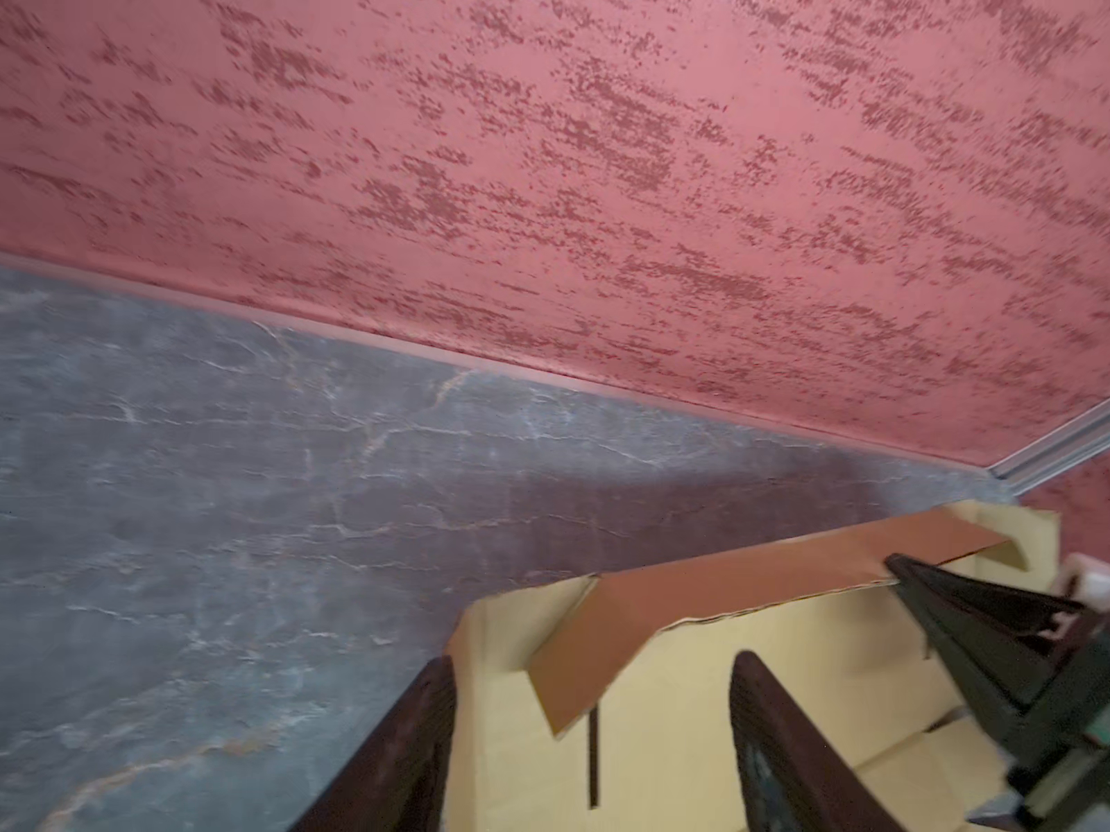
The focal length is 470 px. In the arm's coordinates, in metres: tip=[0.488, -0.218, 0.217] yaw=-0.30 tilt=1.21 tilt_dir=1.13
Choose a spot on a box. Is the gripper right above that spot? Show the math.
Box: pixel (627, 643)
Where the gripper would land: (450, 779)
Offset right in the image ≈ 0.037 m
Offset up in the image ≈ 0.027 m
Image right, in the arm's axes = (cos(yaw), sin(yaw)) = (cos(-0.30), sin(-0.30)) = (0.955, -0.296)
Image up, in the arm's axes = (-sin(yaw), cos(yaw)) = (0.296, 0.955)
Move = offset right × image right + offset up × image up = 0.037 × (0.955, -0.296) + 0.027 × (0.296, 0.955) = (0.043, 0.015) m
New position = tip + move = (0.488, -0.218) + (0.043, 0.015) = (0.531, -0.203) m
Distance to move = √(0.043² + 0.015²) = 0.046 m
Lined up (within 0.02 m)? 0.046 ≥ 0.02, so no
